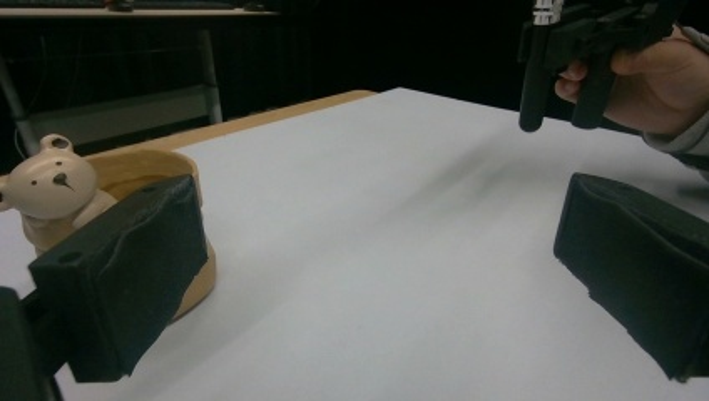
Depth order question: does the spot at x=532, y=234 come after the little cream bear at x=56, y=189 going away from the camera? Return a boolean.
True
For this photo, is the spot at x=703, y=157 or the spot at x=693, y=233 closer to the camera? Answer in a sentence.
Weighing the spot at x=703, y=157 against the spot at x=693, y=233 for camera distance, the nearer is the spot at x=693, y=233.
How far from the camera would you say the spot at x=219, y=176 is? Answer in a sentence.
The depth at the spot at x=219, y=176 is 14.1 inches.
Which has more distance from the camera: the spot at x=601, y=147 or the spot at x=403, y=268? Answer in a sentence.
Looking at the spot at x=403, y=268 and the spot at x=601, y=147, the one further back is the spot at x=601, y=147.
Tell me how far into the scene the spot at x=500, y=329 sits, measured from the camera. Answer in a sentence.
The estimated depth of the spot at x=500, y=329 from the camera is 8.0 inches.
